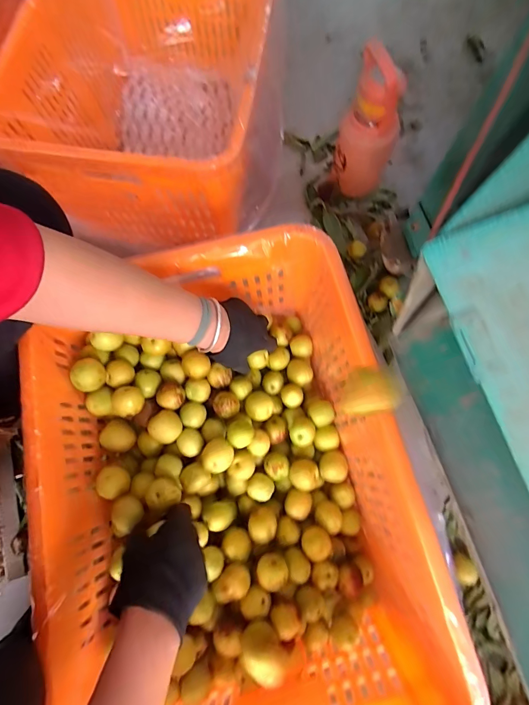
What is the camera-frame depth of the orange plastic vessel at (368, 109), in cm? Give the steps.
Edge pixels: (390, 55), (345, 196)
Physical size across the line of sight ≈ 26.6 cm
Size in pixels = sqrt((390 - 345)^2 + (196 - 55)^2) = 148 px
Focal length ≈ 350 px
Depth = focal length * physical size / size in pixels = 350 * 26.6 / 148 = 62.9 cm
